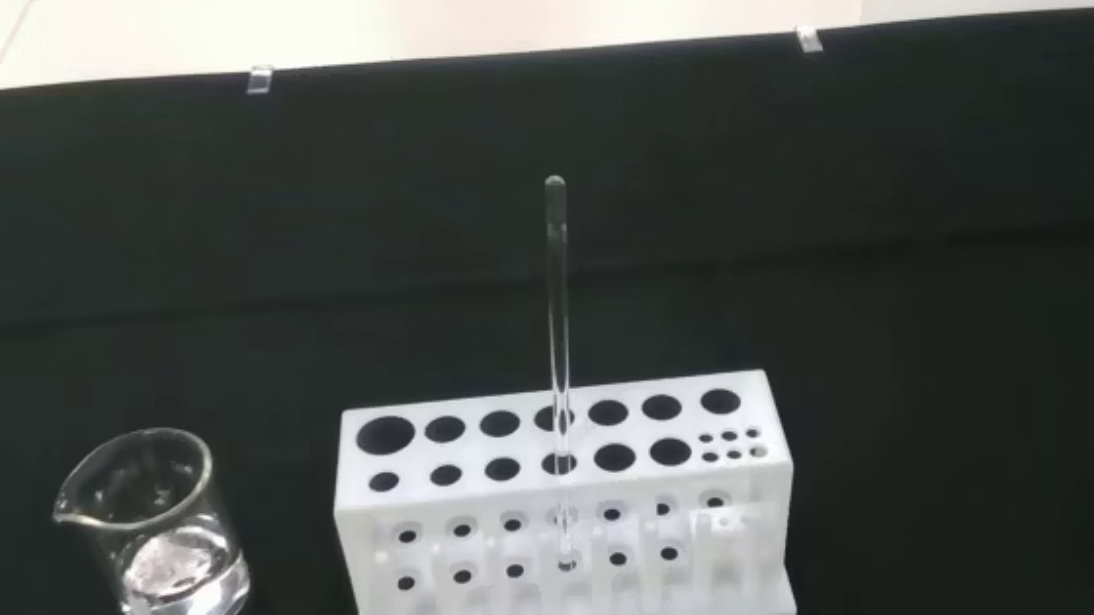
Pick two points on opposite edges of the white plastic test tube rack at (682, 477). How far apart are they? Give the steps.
True size ≈ 22.7 cm
Opposite edges: (342, 541), (790, 488)
Apparent size = sqrt((790 - 342)^2 + (541 - 488)^2) = 451 px
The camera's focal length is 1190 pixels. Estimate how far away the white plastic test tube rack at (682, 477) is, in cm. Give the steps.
Distance = focal length * true size / apparent size = 1190 * 22.7 / 451 = 59.9 cm
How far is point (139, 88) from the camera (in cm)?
105.9
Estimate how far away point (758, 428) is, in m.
0.616
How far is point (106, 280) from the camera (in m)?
0.856
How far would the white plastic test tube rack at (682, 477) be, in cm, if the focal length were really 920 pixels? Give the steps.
Distance = focal length * true size / apparent size = 920 * 22.7 / 451 = 46.3 cm
